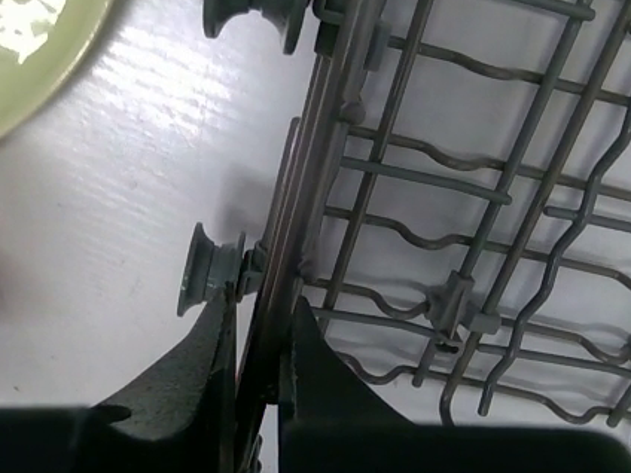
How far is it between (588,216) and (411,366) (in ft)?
0.289

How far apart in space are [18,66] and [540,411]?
0.237m

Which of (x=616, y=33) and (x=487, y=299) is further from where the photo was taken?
(x=487, y=299)

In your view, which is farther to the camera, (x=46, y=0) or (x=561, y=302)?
(x=561, y=302)

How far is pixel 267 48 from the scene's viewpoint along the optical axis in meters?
0.178

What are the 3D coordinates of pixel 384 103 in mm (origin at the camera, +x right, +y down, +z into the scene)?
(22, -42, 186)

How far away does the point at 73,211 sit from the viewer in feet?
0.671

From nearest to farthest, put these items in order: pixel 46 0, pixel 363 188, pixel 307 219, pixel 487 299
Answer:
pixel 307 219
pixel 46 0
pixel 363 188
pixel 487 299

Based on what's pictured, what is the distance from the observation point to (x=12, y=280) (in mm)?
218

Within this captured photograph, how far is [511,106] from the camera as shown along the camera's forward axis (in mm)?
187

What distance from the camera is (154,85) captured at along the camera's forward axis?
183 millimetres

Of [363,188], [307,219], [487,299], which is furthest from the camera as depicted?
[487,299]

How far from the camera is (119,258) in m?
0.214

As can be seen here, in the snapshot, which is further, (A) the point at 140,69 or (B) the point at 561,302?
(B) the point at 561,302

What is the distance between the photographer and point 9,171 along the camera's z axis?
197mm

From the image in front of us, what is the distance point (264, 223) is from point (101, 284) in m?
0.069

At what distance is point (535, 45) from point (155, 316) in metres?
0.164

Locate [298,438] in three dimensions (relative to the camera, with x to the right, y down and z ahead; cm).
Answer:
(-0.1, 1.2, 3.4)

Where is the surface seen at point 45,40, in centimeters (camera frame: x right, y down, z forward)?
(-8.1, -5.9, 17.1)

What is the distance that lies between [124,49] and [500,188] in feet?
0.427

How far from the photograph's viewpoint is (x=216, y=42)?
177 millimetres

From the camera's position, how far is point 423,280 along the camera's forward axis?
217 mm

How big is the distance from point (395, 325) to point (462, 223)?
46 millimetres
